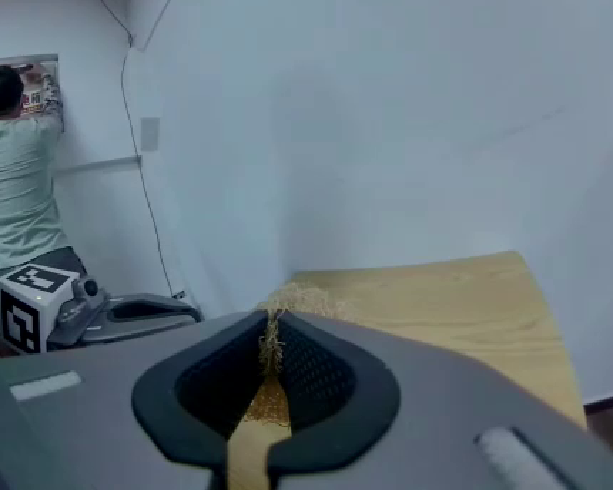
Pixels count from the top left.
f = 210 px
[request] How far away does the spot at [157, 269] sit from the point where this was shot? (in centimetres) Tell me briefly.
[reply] 96.2 cm from the camera.
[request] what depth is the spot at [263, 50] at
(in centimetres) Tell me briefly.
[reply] The spot at [263, 50] sits about 45.2 cm away.
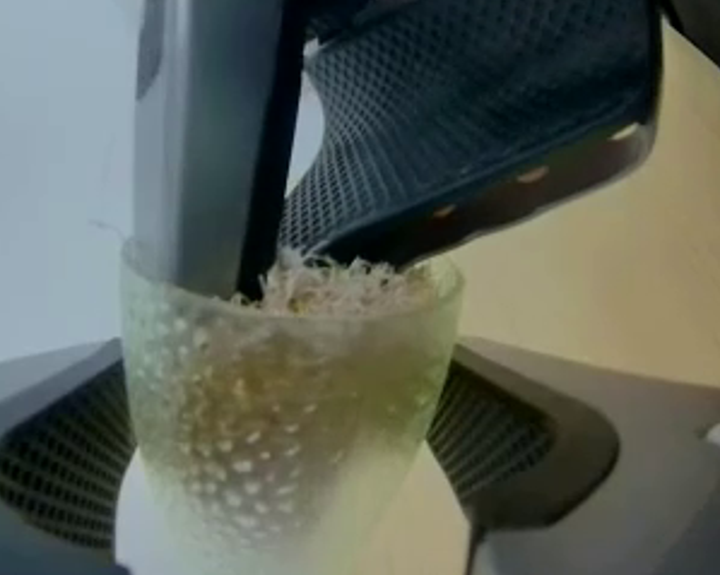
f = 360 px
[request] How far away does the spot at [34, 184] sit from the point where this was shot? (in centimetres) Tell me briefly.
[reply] 35.5 cm from the camera.
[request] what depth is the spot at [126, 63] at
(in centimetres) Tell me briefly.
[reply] The spot at [126, 63] sits about 51.2 cm away.
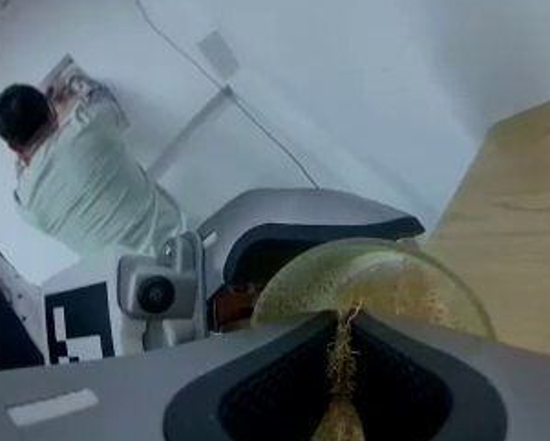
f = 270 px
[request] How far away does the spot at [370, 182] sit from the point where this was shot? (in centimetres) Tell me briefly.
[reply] 111.3 cm from the camera.
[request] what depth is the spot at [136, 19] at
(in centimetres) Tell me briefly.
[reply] The spot at [136, 19] sits about 105.3 cm away.
